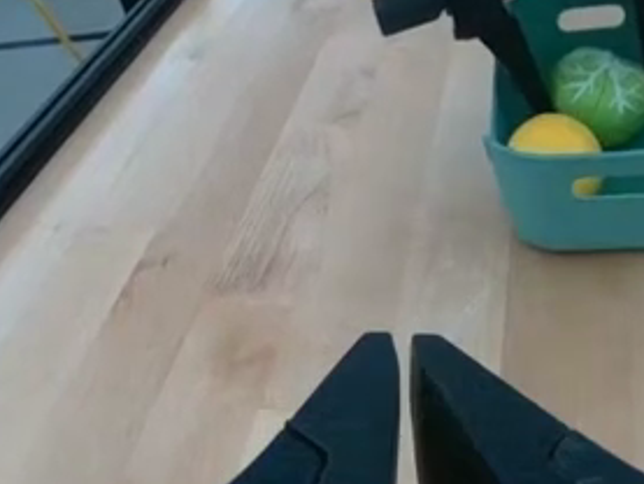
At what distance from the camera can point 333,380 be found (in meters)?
0.088

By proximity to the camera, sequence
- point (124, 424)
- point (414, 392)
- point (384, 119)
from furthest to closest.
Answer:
point (384, 119), point (124, 424), point (414, 392)

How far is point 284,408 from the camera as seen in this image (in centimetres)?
30.2

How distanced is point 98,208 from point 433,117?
20.4cm

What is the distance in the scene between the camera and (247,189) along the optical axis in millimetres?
427

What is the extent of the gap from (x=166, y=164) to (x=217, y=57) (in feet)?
0.458

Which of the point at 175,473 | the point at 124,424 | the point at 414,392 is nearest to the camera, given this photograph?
the point at 414,392

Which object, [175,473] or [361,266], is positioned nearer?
[175,473]

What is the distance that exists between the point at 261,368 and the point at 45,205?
21.4 cm

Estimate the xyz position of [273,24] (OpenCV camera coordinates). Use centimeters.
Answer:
(-3.8, -17.1, 59.5)

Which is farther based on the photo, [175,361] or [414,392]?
[175,361]

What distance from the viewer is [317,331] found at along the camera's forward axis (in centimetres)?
33.0

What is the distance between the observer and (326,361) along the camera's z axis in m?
0.315

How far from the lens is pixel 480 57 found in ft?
1.580

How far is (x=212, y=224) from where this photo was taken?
0.409 metres

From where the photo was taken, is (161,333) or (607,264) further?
(161,333)

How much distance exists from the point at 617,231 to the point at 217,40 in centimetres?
38.1

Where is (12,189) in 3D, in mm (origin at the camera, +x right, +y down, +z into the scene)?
(-194, -33, 476)

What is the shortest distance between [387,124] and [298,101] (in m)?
0.073

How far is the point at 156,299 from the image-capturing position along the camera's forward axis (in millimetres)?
371

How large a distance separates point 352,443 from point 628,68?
331 mm

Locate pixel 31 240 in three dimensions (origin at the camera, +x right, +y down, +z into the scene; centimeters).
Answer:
(-16.7, -0.1, 43.5)

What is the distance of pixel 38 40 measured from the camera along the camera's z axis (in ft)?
10.695
